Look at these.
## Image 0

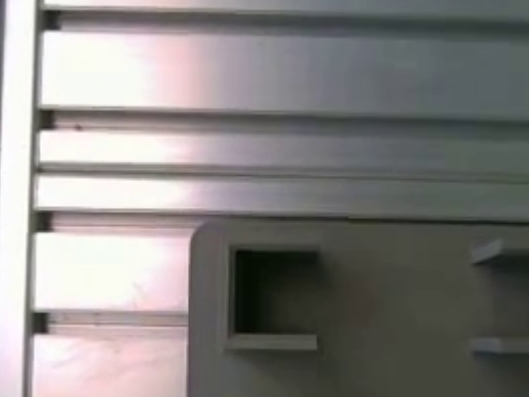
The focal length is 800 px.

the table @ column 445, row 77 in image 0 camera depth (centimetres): 32.0
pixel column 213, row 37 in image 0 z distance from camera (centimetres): 32.4
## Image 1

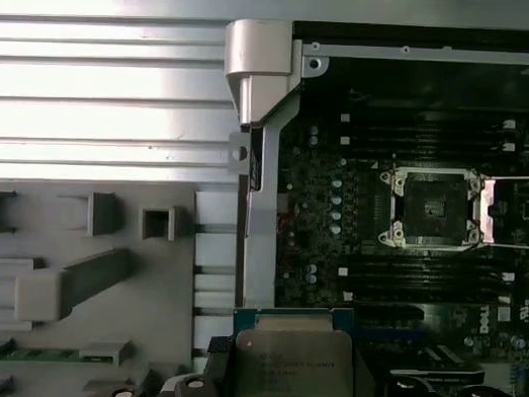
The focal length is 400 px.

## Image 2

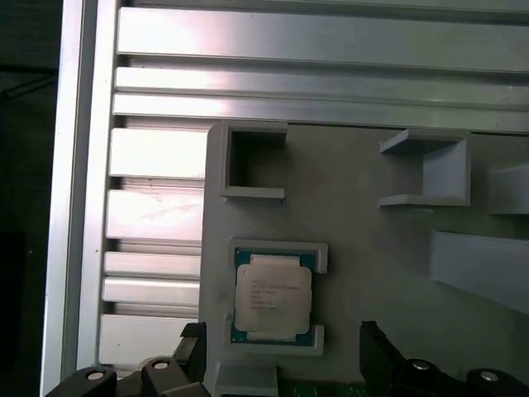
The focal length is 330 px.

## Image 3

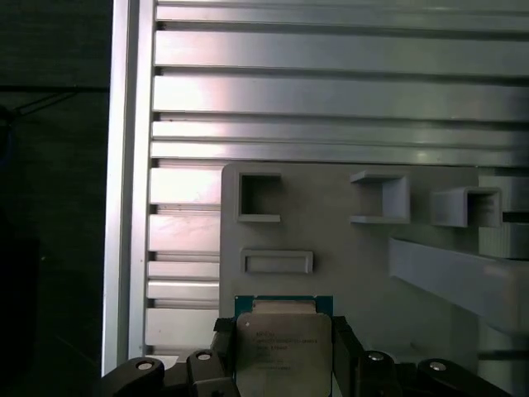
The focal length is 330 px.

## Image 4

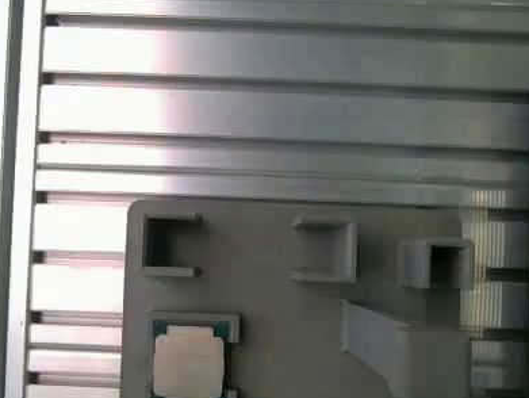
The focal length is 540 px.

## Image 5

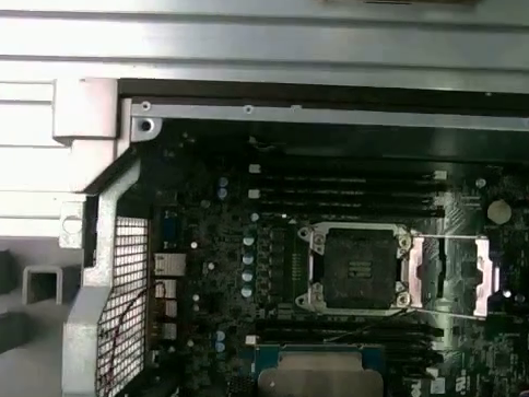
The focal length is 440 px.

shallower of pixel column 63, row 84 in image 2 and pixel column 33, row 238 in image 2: pixel column 63, row 84 in image 2
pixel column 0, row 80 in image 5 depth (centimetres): 39.9
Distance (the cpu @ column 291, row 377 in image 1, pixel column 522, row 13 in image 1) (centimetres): 42.5
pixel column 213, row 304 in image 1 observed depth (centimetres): 38.3
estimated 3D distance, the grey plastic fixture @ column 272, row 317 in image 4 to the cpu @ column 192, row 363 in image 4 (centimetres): 5.8
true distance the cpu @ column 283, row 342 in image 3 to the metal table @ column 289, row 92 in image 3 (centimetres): 20.8
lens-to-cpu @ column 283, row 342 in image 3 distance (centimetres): 14.5
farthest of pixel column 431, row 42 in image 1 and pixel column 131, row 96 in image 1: pixel column 131, row 96 in image 1
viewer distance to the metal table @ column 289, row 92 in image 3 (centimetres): 28.2
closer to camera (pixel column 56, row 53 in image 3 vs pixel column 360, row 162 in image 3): pixel column 360, row 162 in image 3
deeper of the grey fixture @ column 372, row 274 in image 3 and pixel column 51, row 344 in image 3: pixel column 51, row 344 in image 3
